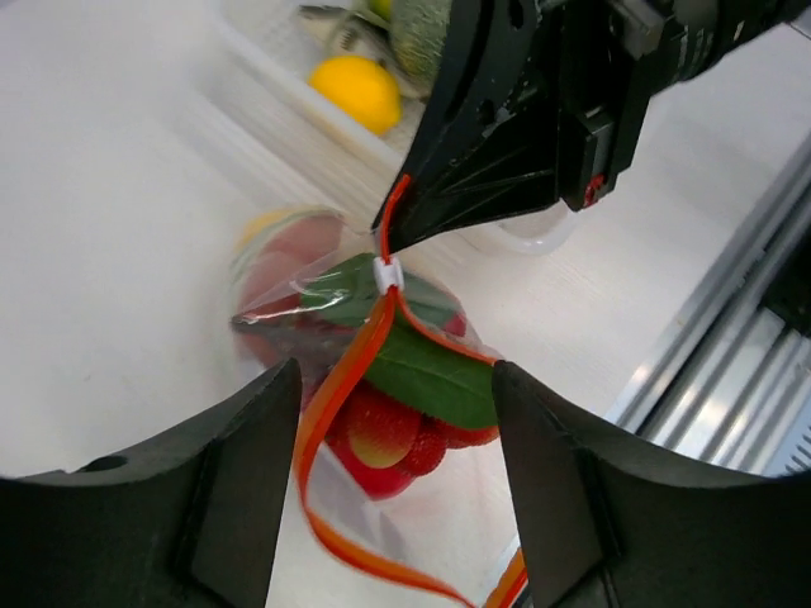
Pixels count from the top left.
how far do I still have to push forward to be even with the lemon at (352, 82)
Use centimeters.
33.7 centimeters.
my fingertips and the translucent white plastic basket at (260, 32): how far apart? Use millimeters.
426 millimeters.
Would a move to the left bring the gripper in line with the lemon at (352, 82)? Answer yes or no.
Yes.
